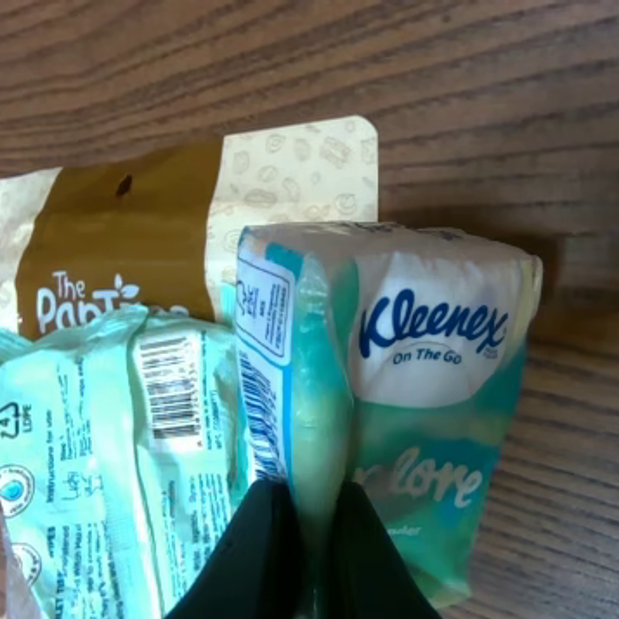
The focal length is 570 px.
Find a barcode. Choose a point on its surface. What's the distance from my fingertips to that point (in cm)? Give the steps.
Where the fingertips would meet: pixel (295, 512), depth ≈ 9.5 cm
Barcode: pixel (167, 354), depth ≈ 13.6 cm
Forward = object depth − fingertip depth = 13.6 − 9.5 = 4.1 cm
Right of the fingertips ≈ -3.1 cm
Down from the fingertips ≈ -2.4 cm
Straight-line distance = √(forward² + right² + down²) = √(4.1² + (-3.1)² + (-2.4)²) = 5.7 cm
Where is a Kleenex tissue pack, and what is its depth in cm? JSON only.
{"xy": [382, 318], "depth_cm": 8.0}
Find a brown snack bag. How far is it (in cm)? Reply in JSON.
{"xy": [113, 234], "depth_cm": 16.0}
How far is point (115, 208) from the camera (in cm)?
16.3
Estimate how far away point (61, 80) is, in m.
0.184
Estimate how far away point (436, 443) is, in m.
0.096
